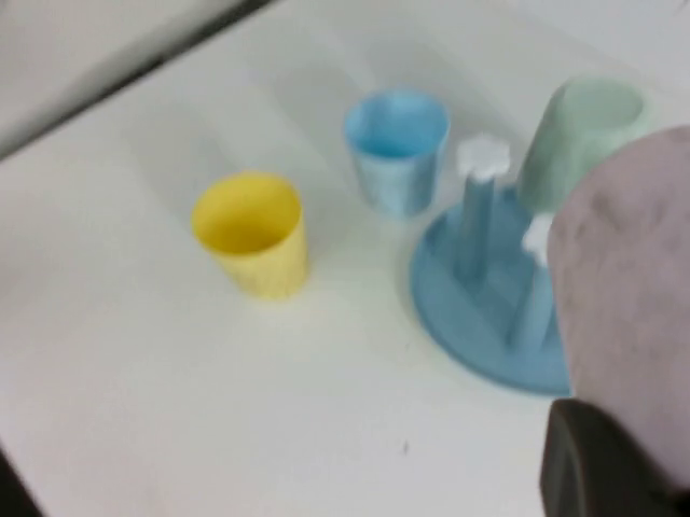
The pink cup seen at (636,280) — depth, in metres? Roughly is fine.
0.11 m.
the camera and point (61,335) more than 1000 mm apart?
No.
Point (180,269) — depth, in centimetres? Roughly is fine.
54 cm.
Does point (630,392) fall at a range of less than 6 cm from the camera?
No.
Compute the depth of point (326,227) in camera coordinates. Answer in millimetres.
547 mm.
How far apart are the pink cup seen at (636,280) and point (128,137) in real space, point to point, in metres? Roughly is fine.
0.60 m.
